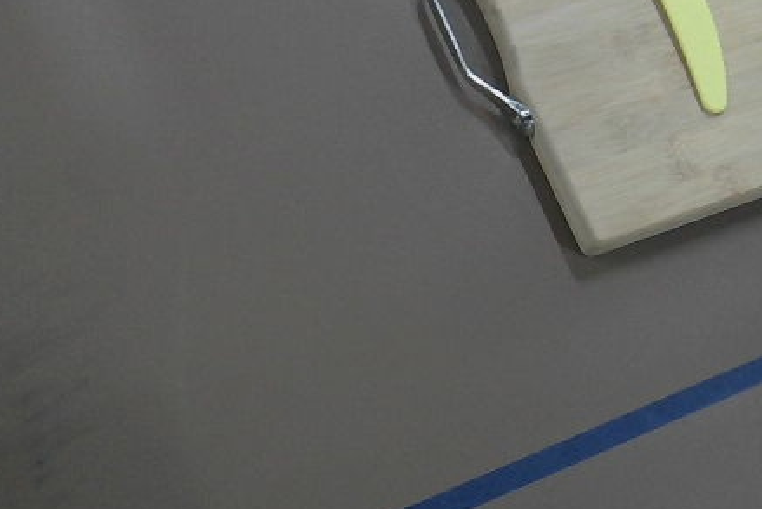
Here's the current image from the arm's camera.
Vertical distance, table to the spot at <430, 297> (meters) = 0.000
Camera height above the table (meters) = 0.315
